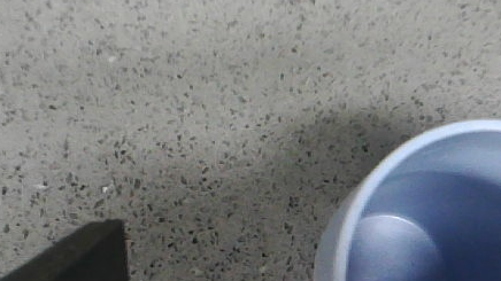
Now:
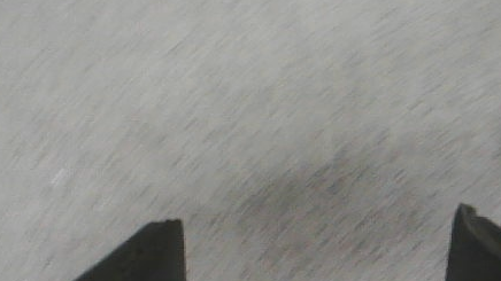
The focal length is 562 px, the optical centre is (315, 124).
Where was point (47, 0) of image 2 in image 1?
out of view
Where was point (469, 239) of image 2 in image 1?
on the gripper
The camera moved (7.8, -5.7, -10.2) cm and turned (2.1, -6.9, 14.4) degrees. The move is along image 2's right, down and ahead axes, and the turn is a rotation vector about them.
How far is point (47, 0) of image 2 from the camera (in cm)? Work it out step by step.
Same point in image 1: out of view, so can't triangulate
Estimated depth ~ 38.8 cm
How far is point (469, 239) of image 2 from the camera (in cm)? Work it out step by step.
Same point in image 1: it moves with the camera, so can't triangulate
Estimated depth ~ 10.4 cm
